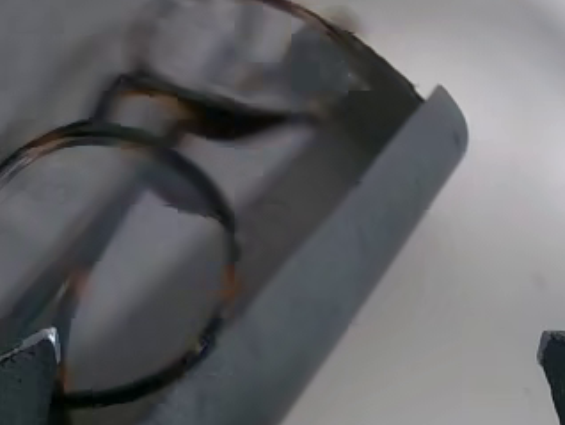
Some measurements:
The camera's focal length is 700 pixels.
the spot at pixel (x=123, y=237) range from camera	5 inches
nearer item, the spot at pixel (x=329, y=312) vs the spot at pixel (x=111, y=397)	the spot at pixel (x=111, y=397)
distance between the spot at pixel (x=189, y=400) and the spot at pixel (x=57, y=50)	4 inches
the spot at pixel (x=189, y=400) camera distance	4 inches
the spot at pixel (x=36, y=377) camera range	4 inches
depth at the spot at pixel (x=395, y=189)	6 inches
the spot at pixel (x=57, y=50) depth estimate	6 inches
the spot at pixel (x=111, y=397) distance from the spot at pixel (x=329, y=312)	2 inches
